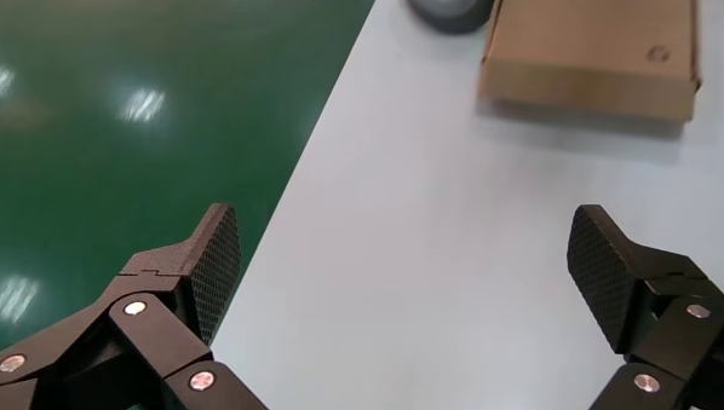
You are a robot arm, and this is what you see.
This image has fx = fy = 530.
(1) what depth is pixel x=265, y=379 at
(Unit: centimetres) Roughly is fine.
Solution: Roughly 50 cm
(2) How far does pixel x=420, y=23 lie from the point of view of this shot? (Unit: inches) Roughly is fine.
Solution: Roughly 26 in
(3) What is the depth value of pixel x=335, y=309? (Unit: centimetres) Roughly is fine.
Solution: Roughly 52 cm
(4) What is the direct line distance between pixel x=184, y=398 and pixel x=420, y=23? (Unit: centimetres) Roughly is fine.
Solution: Roughly 64 cm
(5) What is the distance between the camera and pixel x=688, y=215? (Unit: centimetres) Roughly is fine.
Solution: Roughly 51 cm
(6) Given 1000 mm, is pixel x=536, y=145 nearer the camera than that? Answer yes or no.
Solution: Yes
